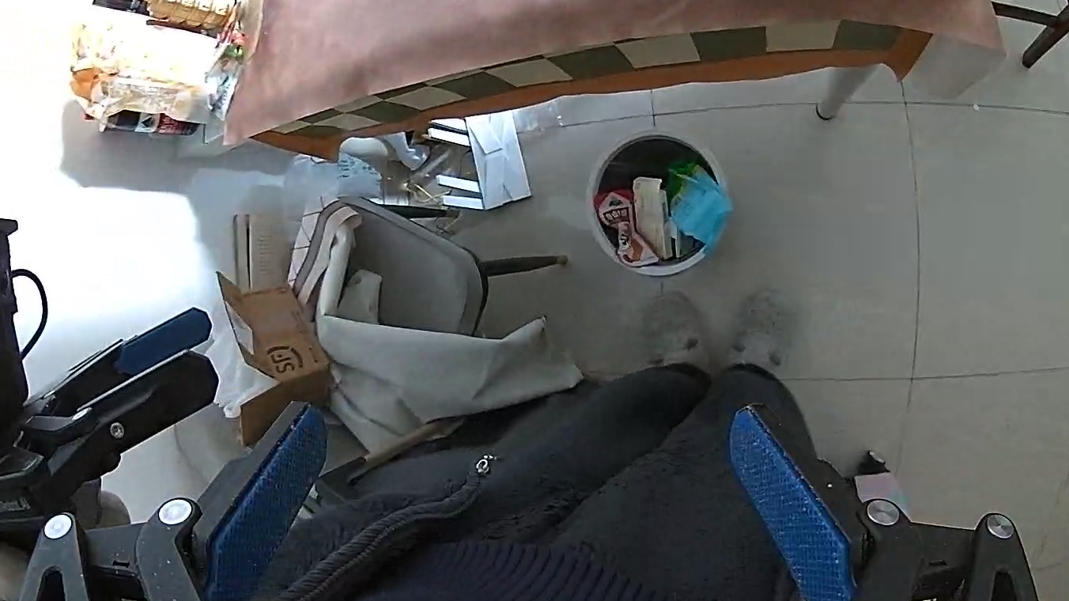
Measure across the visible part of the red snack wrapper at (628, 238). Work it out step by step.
Actual size ≈ 14.7 cm
Opposite edges: (609, 191), (639, 265)
Size in the image = √((639 - 609)² + (265 - 191)²) = 80 px
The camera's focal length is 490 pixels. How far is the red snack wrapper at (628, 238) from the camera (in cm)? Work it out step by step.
Depth = focal length × actual size / size in the image = 490 × 14.7 / 80 = 90.0 cm
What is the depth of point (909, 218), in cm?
78.3
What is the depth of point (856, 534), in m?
0.063
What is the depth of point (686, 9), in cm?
34.5
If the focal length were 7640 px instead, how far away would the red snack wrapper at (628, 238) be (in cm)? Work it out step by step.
Depth = focal length × actual size / size in the image = 7640 × 14.7 / 80 = 1403.8 cm
